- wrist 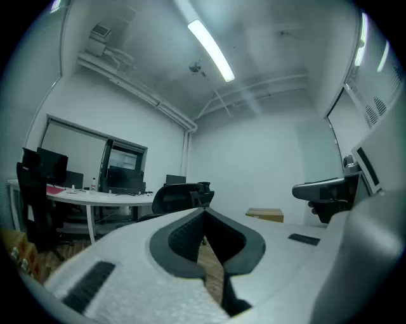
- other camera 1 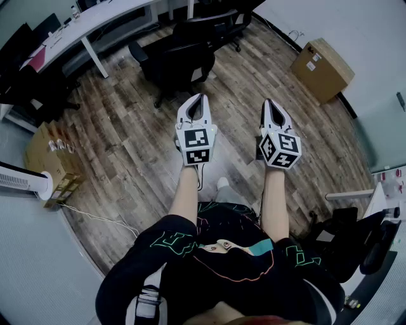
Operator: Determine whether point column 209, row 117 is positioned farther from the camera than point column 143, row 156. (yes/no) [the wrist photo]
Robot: yes
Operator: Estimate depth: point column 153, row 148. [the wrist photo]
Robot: approximately 7.5 ft
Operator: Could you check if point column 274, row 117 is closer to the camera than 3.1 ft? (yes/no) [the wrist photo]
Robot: no
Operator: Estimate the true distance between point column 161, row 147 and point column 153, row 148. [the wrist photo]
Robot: approximately 0.8 ft
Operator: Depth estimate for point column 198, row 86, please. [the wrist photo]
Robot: approximately 8.1 ft
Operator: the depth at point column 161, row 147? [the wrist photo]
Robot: approximately 8.1 ft
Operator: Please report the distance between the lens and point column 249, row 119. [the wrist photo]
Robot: approximately 8.4 ft
